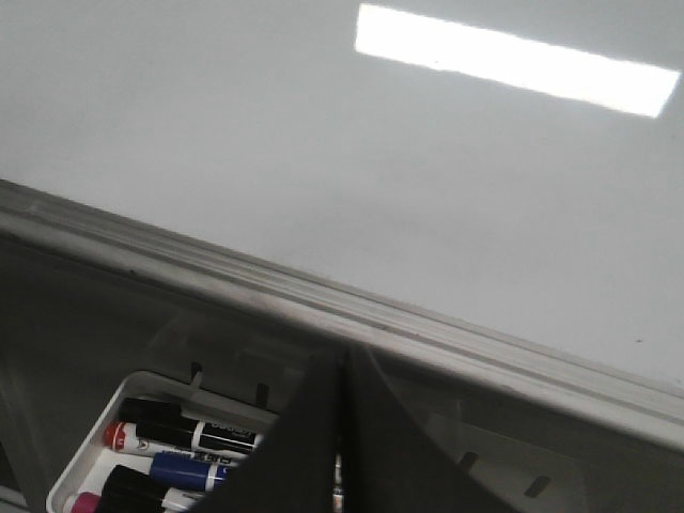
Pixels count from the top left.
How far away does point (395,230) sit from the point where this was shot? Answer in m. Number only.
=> 0.199
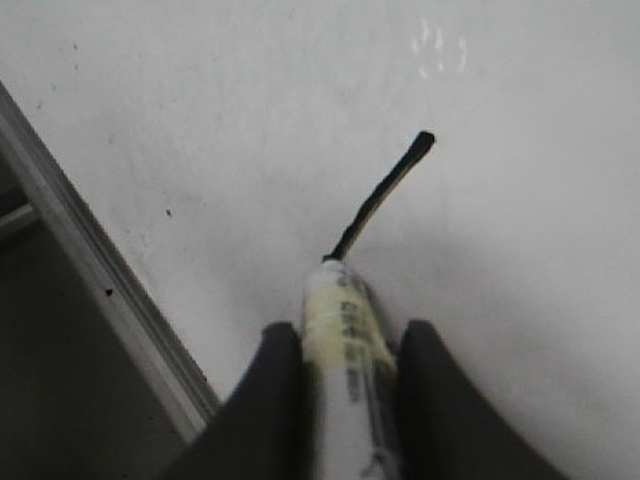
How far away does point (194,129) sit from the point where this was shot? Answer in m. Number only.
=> 0.222
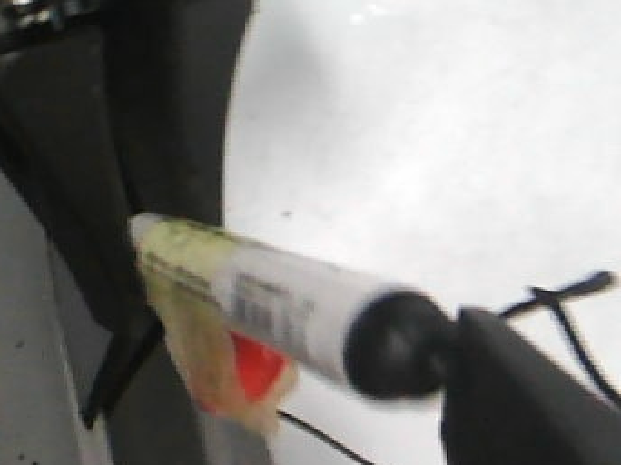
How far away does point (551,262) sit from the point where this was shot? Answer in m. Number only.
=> 0.265
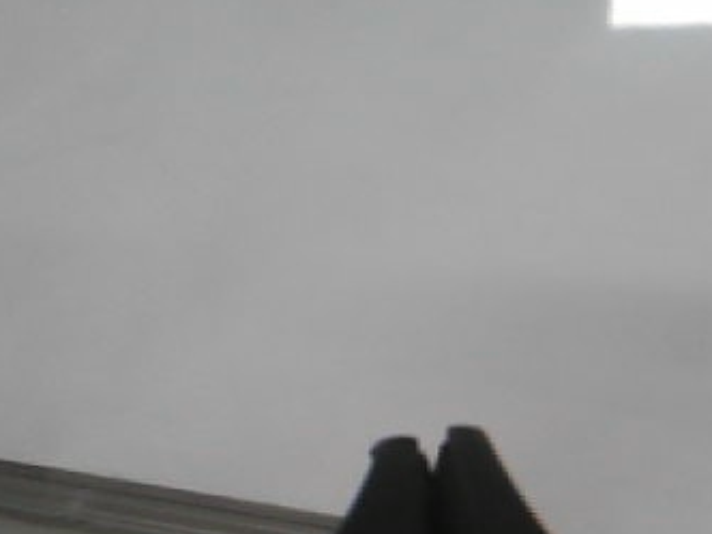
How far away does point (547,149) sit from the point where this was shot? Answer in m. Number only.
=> 0.221
